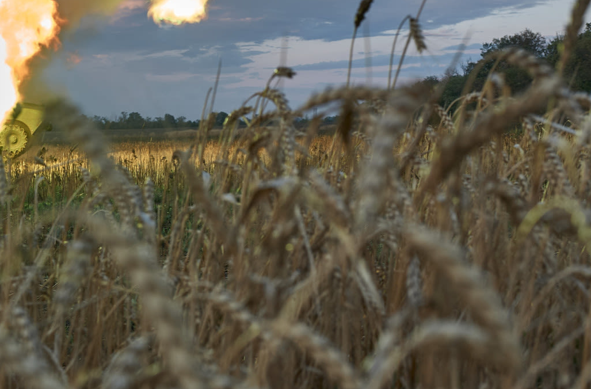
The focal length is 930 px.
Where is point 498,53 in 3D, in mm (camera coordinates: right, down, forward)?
(413, -290, 1924)

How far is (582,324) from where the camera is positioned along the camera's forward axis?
1956mm

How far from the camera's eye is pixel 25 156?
356cm

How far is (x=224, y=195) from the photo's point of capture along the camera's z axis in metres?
2.60

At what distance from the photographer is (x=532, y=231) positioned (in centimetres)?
177

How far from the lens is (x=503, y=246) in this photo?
227cm

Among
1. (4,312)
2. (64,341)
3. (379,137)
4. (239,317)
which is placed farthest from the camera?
(64,341)

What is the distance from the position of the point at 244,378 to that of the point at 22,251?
104cm

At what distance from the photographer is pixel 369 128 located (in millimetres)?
2152

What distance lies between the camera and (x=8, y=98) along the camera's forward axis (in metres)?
22.1

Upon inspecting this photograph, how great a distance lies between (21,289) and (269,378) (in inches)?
19.6

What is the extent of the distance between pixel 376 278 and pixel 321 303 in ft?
1.69

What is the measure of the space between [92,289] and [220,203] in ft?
1.77

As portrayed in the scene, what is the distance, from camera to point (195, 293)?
5.09 feet

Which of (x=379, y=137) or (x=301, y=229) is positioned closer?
(x=379, y=137)

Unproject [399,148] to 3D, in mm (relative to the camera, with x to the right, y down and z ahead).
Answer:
(389, -178, 3546)

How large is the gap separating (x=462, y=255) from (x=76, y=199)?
527 cm

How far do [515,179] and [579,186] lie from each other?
1.09 metres

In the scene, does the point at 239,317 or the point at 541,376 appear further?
the point at 541,376

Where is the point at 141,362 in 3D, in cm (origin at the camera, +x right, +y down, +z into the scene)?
(-21, 23, 130)

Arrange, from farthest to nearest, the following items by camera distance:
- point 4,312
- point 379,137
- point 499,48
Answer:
point 499,48, point 4,312, point 379,137

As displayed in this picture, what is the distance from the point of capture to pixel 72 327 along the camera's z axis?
2.69 metres

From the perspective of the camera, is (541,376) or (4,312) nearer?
(4,312)
